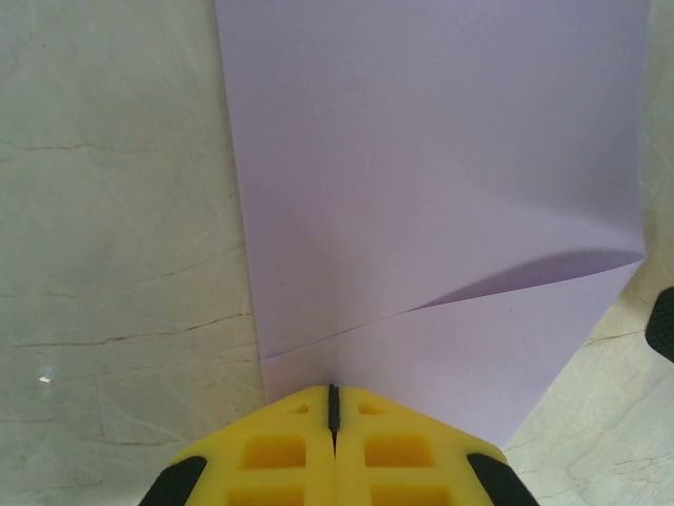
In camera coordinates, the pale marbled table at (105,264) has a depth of 7.2 cm.
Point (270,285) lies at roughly 8.3 cm from the camera.
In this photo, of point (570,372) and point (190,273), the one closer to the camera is point (190,273).
